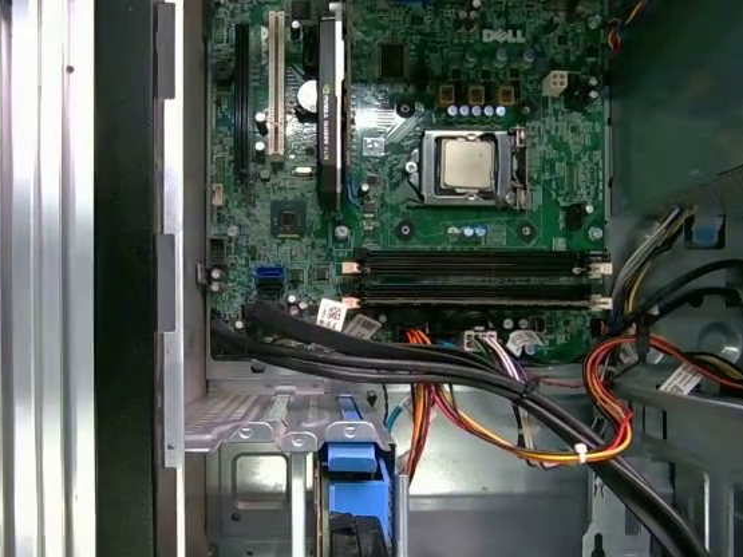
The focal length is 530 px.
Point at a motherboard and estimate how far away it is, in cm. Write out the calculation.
Pixel: (431, 161)
Edges: (209, 180), (605, 180)
Span in pixels = 605 - 209 = 396 px
Actual span ≈ 24.4 cm
Depth = focal length · actual span / span in pixels = 530 · 24.4 / 396 = 32.7 cm
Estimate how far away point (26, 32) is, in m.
0.34
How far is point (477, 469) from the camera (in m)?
0.34
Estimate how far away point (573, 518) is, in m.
0.34
